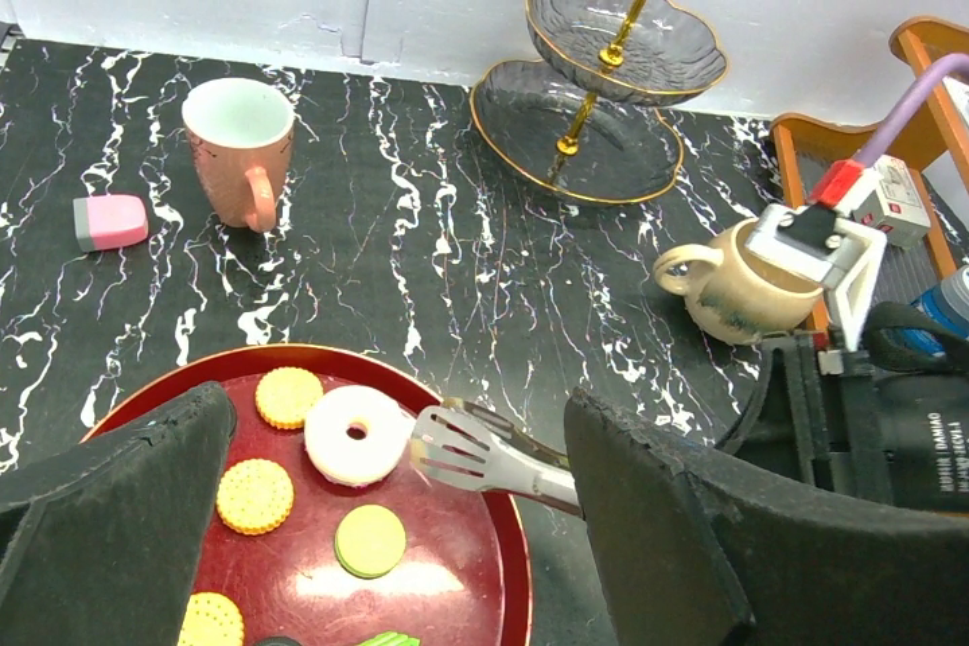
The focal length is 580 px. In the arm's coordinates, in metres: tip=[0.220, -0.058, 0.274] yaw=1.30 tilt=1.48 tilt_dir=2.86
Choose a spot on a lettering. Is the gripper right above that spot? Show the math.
Lettering: at (942, 436)
Spot straight below the gripper: (322, 588)
Gap right in the picture ≈ 0.211 m
Gap up in the picture ≈ 0.018 m
Picture right, in the arm's axes = (cos(yaw), sin(yaw)) = (cos(1.30), sin(1.30)) = (0.267, 0.964)
Picture up, in the arm's axes = (-sin(yaw), cos(yaw)) = (-0.964, 0.267)
Move = gap right * picture right + gap up * picture up = 0.211 * (0.267, 0.964) + 0.018 * (-0.964, 0.267) = (0.039, 0.208) m
New position = tip + move = (0.220, -0.058) + (0.039, 0.208) = (0.259, 0.150) m
Distance to move = sqrt(0.039^2 + 0.208^2) = 0.212 m
Lined up (within 0.02 m)? 0.212 >= 0.02, so no
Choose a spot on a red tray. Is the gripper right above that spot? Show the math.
Red tray: at (512, 540)
Spot straight below the gripper: (322, 588)
Gap right in the picture ≈ 0.120 m
Gap up in the picture ≈ 0.031 m
Picture right, in the arm's axes = (cos(yaw), sin(yaw)) = (cos(1.30), sin(1.30)) = (0.267, 0.964)
Picture up, in the arm's axes = (-sin(yaw), cos(yaw)) = (-0.964, 0.267)
Move = gap right * picture right + gap up * picture up = 0.120 * (0.267, 0.964) + 0.031 * (-0.964, 0.267) = (0.002, 0.124) m
New position = tip + move = (0.220, -0.058) + (0.002, 0.124) = (0.222, 0.066) m
Distance to move = sqrt(0.002^2 + 0.124^2) = 0.124 m
Lined up (within 0.02 m)? 0.124 >= 0.02, so no
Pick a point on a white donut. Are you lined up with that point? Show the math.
White donut: at (355, 434)
Spot straight below the gripper: (322, 588)
Gap right in the picture ≈ 0.014 m
Gap up in the picture ≈ 0.098 m
Picture right, in the arm's axes = (cos(yaw), sin(yaw)) = (cos(1.30), sin(1.30)) = (0.267, 0.964)
Picture up, in the arm's axes = (-sin(yaw), cos(yaw)) = (-0.964, 0.267)
Move = gap right * picture right + gap up * picture up = 0.014 * (0.267, 0.964) + 0.098 * (-0.964, 0.267) = (-0.091, 0.040) m
New position = tip + move = (0.220, -0.058) + (-0.091, 0.040) = (0.129, -0.018) m
Distance to move = sqrt((-0.091)^2 + 0.040^2) = 0.099 m
Lined up (within 0.02 m)? 0.099 >= 0.02, so no
